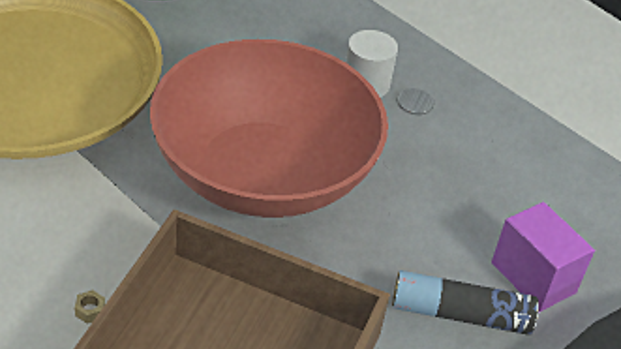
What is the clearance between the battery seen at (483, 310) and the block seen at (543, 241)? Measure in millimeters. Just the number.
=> 4
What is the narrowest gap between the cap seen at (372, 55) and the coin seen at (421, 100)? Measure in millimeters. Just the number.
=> 7
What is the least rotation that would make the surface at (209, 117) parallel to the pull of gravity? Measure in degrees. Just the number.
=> 49
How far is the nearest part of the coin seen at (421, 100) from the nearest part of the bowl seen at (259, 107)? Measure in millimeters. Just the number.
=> 47
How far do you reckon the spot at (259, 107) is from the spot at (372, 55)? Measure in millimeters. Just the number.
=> 70
